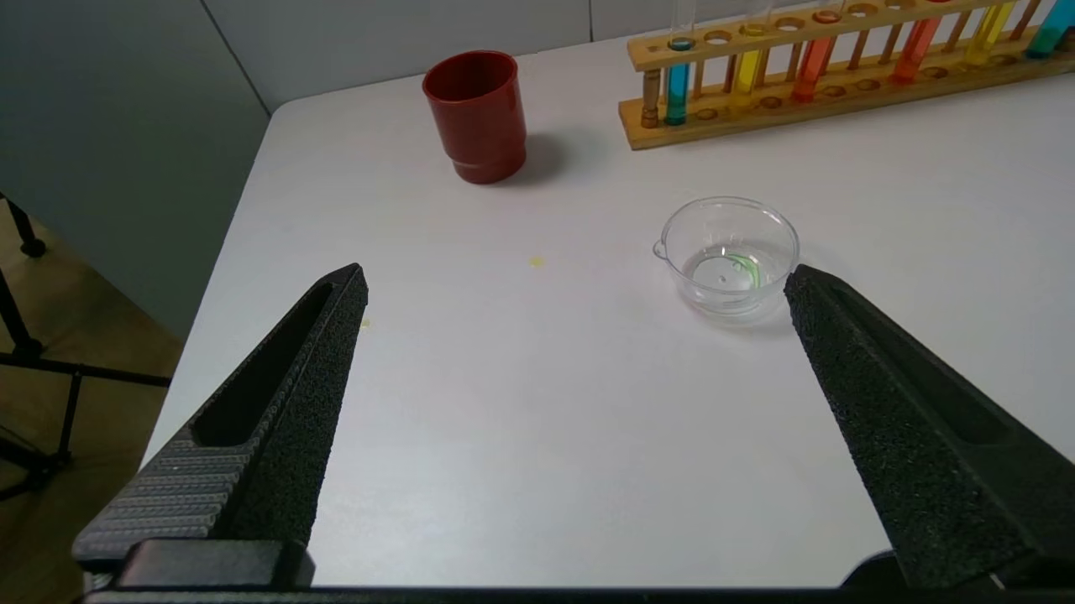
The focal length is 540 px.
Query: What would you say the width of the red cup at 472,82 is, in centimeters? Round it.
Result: 7
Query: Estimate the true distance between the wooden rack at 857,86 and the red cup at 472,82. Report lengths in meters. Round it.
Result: 0.35
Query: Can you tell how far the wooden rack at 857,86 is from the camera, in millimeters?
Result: 495
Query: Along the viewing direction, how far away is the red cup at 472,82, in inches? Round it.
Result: 19
